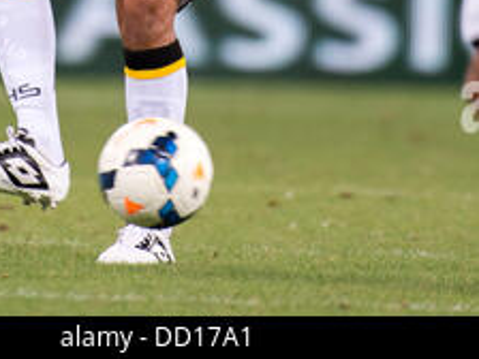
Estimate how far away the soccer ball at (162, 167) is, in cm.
1094.5
